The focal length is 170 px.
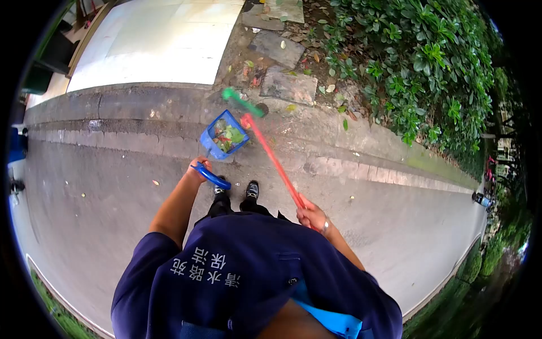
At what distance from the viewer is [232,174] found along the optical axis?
1.156 metres

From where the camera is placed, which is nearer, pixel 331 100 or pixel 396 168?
pixel 331 100

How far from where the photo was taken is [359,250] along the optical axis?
5.408 ft

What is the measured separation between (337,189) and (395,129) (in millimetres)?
693

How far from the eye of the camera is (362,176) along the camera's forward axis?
1.418 meters

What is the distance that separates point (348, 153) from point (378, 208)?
28.40 inches

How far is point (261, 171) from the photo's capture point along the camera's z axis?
1215 mm

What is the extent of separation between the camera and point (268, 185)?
48.27 inches

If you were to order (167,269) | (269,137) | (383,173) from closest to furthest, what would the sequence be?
1. (167,269)
2. (269,137)
3. (383,173)

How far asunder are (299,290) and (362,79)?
158.2 cm

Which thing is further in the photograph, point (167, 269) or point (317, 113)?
point (317, 113)

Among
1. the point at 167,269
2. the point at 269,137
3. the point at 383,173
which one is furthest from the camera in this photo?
the point at 383,173

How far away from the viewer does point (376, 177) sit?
4.746ft

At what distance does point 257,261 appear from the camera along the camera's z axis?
0.186 metres

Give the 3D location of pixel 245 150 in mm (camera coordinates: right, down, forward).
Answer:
(-194, -134, 1174)

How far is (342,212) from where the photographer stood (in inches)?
55.72

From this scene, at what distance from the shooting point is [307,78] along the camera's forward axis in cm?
114.5

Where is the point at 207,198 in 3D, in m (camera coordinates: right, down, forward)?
(-0.454, 0.197, 1.126)

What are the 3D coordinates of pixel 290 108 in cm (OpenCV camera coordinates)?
(11.3, -42.1, 113.6)

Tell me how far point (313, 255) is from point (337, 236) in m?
0.244

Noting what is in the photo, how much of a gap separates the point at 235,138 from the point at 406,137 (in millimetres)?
1077

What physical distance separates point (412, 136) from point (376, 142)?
24.11 inches

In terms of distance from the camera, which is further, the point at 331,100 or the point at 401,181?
the point at 401,181
